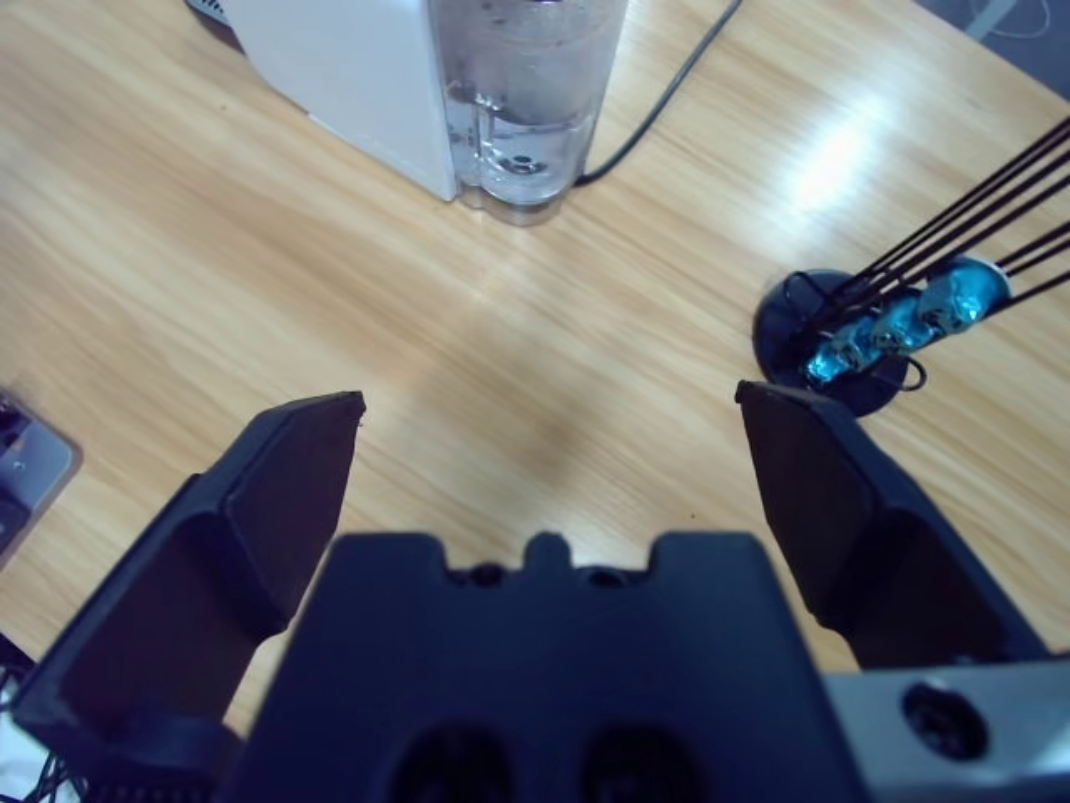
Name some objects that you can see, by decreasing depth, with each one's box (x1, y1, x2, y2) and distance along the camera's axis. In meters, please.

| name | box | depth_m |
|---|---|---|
| blue coffee capsule | [806, 315, 883, 385] | 0.287 |
| white coffee machine | [222, 0, 627, 224] | 0.257 |
| blue coffee capsule | [871, 289, 936, 355] | 0.253 |
| blue coffee capsule | [918, 254, 1011, 336] | 0.222 |

